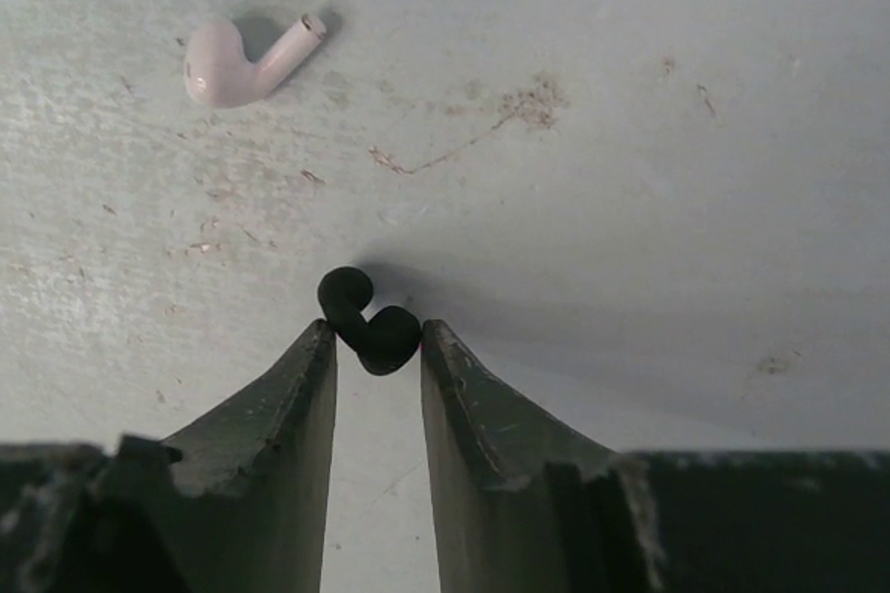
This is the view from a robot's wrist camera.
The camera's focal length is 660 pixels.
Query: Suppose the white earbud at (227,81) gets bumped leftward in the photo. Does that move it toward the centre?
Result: no
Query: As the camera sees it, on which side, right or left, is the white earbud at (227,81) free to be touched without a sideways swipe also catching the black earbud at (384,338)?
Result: left
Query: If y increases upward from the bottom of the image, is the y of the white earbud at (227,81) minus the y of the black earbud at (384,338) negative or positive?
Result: positive
